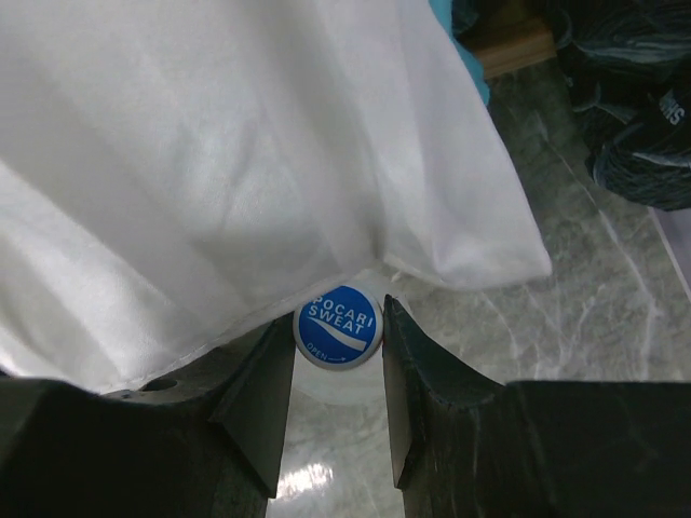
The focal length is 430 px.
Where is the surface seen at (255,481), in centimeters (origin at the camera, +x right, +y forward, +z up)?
(-2.1, 9.0, -4.8)

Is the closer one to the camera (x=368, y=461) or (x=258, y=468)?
(x=258, y=468)

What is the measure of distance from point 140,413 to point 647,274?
42.6cm

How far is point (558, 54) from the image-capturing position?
328mm

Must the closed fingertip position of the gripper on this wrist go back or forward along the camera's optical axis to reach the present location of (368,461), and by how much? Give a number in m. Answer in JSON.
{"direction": "forward", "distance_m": 0.214}

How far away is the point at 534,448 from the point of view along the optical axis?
3.1 cm

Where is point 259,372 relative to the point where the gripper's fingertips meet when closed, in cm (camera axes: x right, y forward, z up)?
(-1.5, -5.6, -0.7)

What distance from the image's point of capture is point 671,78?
27.2 centimetres

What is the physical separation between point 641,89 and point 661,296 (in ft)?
0.585

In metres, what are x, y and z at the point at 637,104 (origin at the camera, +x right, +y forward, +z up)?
(0.208, 0.307, 0.112)

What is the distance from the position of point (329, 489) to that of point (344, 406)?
0.071 metres

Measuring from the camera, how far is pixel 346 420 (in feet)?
1.213

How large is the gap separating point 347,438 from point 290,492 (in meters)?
0.067

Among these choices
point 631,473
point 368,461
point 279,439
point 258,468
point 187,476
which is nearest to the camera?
point 631,473

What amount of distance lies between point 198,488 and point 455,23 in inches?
14.27

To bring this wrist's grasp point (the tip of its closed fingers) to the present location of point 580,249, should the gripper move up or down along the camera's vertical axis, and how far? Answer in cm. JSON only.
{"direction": "up", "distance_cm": 2.5}

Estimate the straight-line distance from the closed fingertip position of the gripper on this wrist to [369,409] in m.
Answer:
0.248

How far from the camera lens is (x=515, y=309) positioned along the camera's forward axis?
0.371 meters

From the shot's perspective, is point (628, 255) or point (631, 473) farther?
point (628, 255)

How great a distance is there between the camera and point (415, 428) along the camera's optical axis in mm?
66

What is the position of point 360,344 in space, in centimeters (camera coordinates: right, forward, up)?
(0.2, 13.6, -2.8)

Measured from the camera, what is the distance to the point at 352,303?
5.36 inches

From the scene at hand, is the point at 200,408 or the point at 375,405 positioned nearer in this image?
the point at 200,408

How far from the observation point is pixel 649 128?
0.217 m

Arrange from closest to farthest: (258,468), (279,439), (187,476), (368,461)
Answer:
(187,476) < (258,468) < (279,439) < (368,461)

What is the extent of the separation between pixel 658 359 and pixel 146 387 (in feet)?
1.356

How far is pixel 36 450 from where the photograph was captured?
0.113 feet
